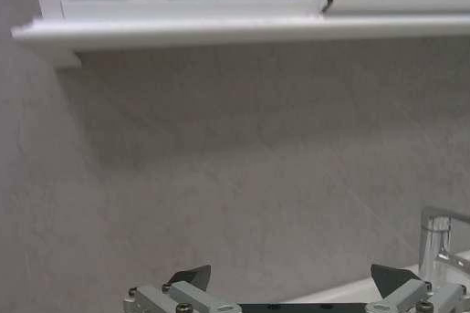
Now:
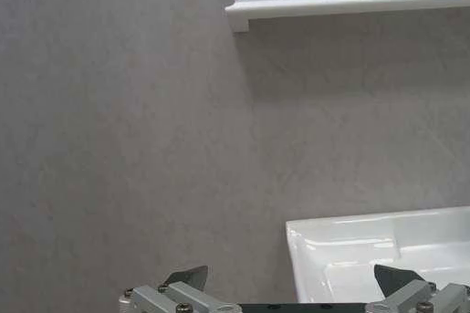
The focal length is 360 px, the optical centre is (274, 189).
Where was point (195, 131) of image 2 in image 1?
[6, 223]
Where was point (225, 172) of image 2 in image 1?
[67, 278]
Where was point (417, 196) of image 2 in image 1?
[339, 269]
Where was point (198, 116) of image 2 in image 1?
[8, 198]
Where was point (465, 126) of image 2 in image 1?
[385, 178]
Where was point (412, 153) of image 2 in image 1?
[328, 218]
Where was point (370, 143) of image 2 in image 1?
[277, 211]
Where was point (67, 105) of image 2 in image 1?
out of view
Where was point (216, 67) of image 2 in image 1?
[33, 122]
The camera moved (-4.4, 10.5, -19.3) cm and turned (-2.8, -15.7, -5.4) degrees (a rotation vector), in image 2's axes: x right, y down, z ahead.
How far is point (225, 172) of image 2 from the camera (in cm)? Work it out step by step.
In image 1: (67, 278)
Lens distortion: small
Corrected for the turn = (67, 278) rotated by (2.8, 15.7, 5.4) degrees = (178, 238)
Parallax in y = 238 - 172 = 66 px
Pixels from centre = 238 - 189 = 49 px
Depth = (focal length * move down - pixels from centre * move ahead) / parallax = (360 * 10.5 - 49 * (-19.3)) / 66 = (3780 - (-945.7)) / 66 = 4725.7 / 66 = 71.6 cm
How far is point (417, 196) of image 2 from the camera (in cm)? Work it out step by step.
In image 1: (339, 269)
Lens distortion: small
Corrected for the turn = (339, 269) rotated by (2.8, 15.7, 5.4) degrees = (440, 268)
Parallax in y = 268 - 196 = 72 px
Pixels from centre = 268 - 189 = 79 px
Depth = (focal length * move down - pixels from centre * move ahead) / parallax = (360 * 10.5 - 79 * (-19.3)) / 72 = (3780 - (-1524.7)) / 72 = 5304.7 / 72 = 73.7 cm
